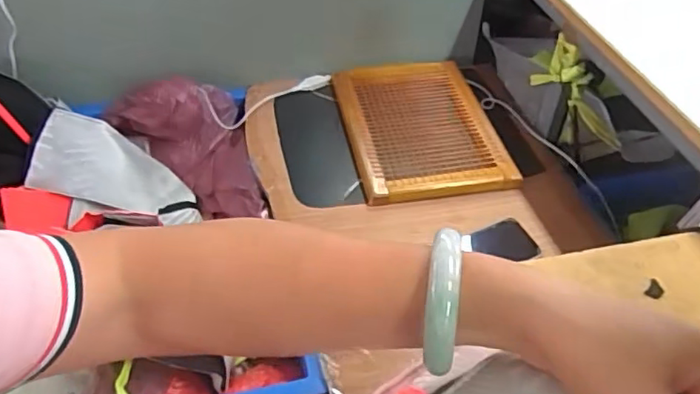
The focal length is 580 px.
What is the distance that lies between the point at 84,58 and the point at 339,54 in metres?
0.453

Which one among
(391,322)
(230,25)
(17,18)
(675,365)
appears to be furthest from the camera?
(230,25)

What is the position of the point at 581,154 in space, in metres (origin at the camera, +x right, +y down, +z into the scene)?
(0.404, -0.074, 1.019)

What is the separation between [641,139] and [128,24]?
0.908 meters

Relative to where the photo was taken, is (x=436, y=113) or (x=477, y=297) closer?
(x=477, y=297)

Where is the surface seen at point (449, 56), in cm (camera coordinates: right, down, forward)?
(18.9, -26.6, 110.6)

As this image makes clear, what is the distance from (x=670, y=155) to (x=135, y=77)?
0.933 meters

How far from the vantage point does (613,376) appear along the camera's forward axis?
10.04 inches

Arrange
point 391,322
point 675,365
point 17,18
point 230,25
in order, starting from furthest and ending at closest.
point 230,25
point 17,18
point 391,322
point 675,365

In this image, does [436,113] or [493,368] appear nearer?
[493,368]

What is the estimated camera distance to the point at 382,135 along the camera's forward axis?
963 mm

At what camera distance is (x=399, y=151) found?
94.4 cm

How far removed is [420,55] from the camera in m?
1.118

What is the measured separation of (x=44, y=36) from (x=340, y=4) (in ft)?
1.602

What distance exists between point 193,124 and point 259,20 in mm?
221

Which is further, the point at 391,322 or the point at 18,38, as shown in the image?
the point at 18,38

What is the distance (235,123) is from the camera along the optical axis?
1.017 metres

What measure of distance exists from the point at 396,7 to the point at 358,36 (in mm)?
94

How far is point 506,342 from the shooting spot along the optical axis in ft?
0.924

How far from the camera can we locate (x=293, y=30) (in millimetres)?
1078

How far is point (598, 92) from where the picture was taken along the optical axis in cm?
117.4

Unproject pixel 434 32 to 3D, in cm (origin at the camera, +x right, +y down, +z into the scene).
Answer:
(15.7, -30.3, 107.8)

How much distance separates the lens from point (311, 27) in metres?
1.082
